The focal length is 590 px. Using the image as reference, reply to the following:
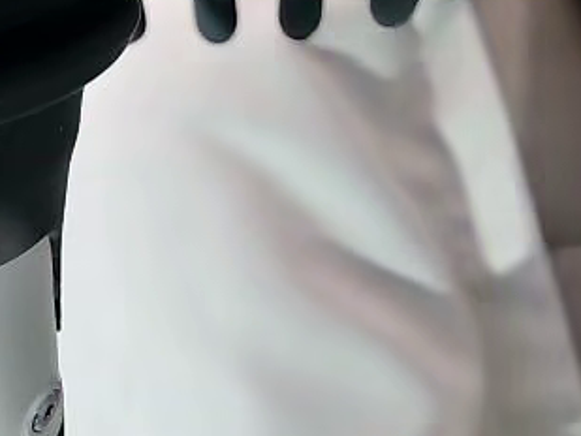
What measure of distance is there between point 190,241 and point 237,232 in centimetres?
2.8

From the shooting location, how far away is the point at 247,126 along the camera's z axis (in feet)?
1.13

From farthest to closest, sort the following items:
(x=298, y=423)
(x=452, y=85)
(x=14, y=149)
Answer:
(x=452, y=85)
(x=298, y=423)
(x=14, y=149)

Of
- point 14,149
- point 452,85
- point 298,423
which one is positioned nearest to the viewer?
point 14,149

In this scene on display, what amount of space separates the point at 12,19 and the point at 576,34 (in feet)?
1.38

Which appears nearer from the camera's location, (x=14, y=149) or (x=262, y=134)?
(x=14, y=149)

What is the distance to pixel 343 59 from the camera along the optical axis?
37.4 centimetres

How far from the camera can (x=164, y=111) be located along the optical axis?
35.8cm

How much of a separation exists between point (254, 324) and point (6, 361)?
9.58 inches

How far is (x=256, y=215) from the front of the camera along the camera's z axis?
1.081 feet

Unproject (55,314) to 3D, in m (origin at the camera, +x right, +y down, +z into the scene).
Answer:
(-0.034, 0.014, 0.085)

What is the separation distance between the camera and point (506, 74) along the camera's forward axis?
404 mm

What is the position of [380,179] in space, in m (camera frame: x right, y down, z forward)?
(0.054, -0.024, 0.359)

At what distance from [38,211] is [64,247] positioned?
0.33 m

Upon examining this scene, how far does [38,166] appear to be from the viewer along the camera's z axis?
0.06 metres

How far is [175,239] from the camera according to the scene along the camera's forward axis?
334 mm

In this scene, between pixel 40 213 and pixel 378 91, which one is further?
pixel 378 91

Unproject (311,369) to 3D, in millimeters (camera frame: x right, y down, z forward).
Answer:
(10, 76, 307)

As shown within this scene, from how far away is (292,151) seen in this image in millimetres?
343

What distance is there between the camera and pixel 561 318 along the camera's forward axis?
366mm

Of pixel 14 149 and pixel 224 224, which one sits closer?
pixel 14 149

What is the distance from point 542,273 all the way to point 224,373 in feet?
0.65

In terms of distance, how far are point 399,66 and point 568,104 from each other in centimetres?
10.5
